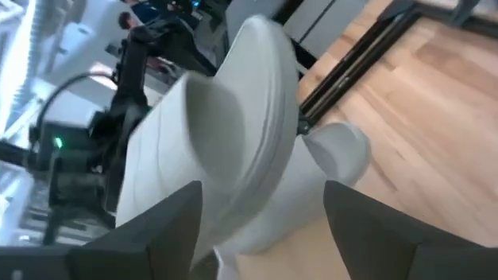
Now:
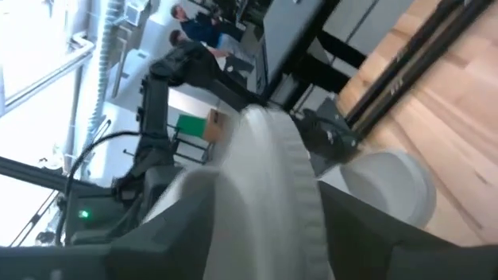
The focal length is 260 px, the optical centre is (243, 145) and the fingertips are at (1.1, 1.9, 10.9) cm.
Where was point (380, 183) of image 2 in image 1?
[332, 148]
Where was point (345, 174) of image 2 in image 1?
[306, 142]
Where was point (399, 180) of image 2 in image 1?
[347, 144]
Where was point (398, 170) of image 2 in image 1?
[346, 137]
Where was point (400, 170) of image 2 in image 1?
[348, 136]
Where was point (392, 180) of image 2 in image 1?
[342, 145]
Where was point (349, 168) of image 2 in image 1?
[308, 138]
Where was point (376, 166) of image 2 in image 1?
[331, 134]
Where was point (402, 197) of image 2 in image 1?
[348, 157]
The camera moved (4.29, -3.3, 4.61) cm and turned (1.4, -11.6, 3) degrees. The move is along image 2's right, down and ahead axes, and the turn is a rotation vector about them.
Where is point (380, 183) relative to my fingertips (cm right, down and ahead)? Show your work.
In image 1: (332, 148)
Lens distortion: small
Corrected for the turn = (332, 148) rotated by (-1.4, 11.6, -3) degrees = (396, 148)
Disparity in y = 148 − 183 = -35 px
Pixels from centre = 148 − 145 = 3 px
Depth = (focal length × move down − pixels from centre × move ahead) ÷ disparity = (260 × (-3.3) − 3 × 4.61) ÷ (-35) = (-858 − 13.83) ÷ (-35) = -871.83 ÷ (-35) = 24.9 cm
Right of the camera = (x − centre x) × depth ÷ focal length = (380 − 243) × 24.9 ÷ 260 = 13.1 cm
Down from the camera = (y − centre y) × depth ÷ focal length = (183 − 145) × 24.9 ÷ 260 = 3.6 cm
From the fingertips = (right, down, depth) − fingertips = (13.1, 3.6, 24.9) − (1.1, 1.9, 10.9) = (12.0, 1.7, 14.0) cm
Between the fingers? no
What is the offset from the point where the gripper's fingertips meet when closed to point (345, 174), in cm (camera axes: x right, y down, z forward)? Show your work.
In image 1: (306, 142)
Lens distortion: small
Corrected for the turn = (306, 142) rotated by (-1.4, 11.6, -3) degrees = (365, 143)
Disparity in y = 143 − 174 = -31 px
Pixels from centre = 143 − 145 = -2 px
Depth = (focal length × move down − pixels from centre × move ahead) ÷ disparity = (260 × (-3.3) − (-2) × 4.61) ÷ (-31) = (-858 − (-9.22)) ÷ (-31) = -848.78 ÷ (-31) = 27.4 cm
Right of the camera = (x − centre x) × depth ÷ focal length = (345 − 243) × 27.4 ÷ 260 = 10.7 cm
Down from the camera = (y − centre y) × depth ÷ focal length = (174 − 145) × 27.4 ÷ 260 = 3.1 cm
From the fingertips = (right, down, depth) − fingertips = (10.7, 3.1, 27.4) − (1.1, 1.9, 10.9) = (9.6, 1.2, 16.5) cm
Between the fingers? no
